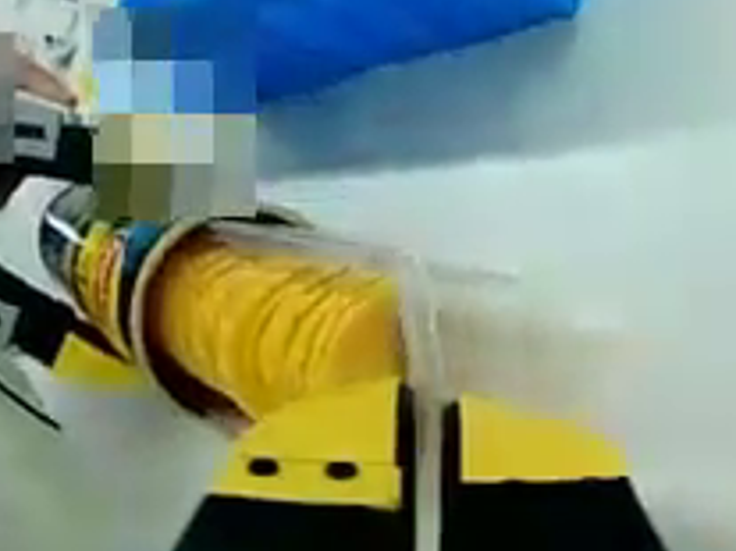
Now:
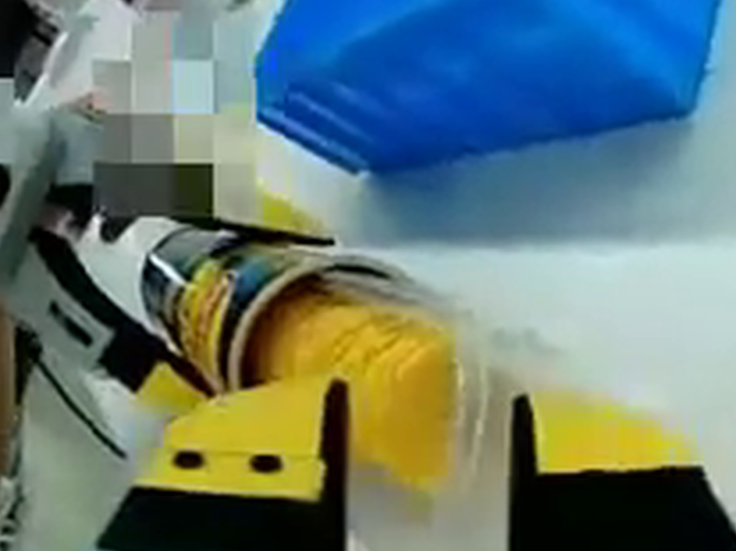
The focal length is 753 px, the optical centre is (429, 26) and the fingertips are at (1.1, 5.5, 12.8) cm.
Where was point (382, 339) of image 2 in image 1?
[309, 297]
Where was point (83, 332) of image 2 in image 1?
out of view
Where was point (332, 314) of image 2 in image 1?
[246, 272]
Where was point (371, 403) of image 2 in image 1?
[310, 370]
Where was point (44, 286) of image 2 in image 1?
out of view
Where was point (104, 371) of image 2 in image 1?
[18, 349]
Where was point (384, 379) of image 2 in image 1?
[319, 341]
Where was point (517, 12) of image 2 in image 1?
out of view
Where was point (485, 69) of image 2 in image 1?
out of view
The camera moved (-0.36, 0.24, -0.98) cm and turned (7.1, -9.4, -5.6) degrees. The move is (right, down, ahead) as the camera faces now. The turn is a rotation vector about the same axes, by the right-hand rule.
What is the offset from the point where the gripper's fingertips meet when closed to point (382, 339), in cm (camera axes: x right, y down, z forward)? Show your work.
In image 1: (309, 297)
Lens distortion: too large to triangulate
Depth by eye: about 16.9 cm
Right of the camera: about -1.1 cm
Down from the camera: about 7.5 cm
From the fingertips = (right, down, depth) - fingertips = (-1.1, 7.5, 16.9) - (1.1, 5.5, 12.8) = (-2.2, 2.0, 4.1) cm
Would the fingertips close on that exact spot? no
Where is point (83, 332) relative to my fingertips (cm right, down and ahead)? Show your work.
In image 1: out of view, so can't triangulate
Depth by eye: about 26.9 cm
Right of the camera: about -14.3 cm
Down from the camera: about 12.7 cm
From the fingertips = (right, down, depth) - fingertips = (-14.3, 12.7, 26.9) - (1.1, 5.5, 12.8) = (-15.4, 7.2, 14.1) cm
Would the fingertips close on that exact spot? no
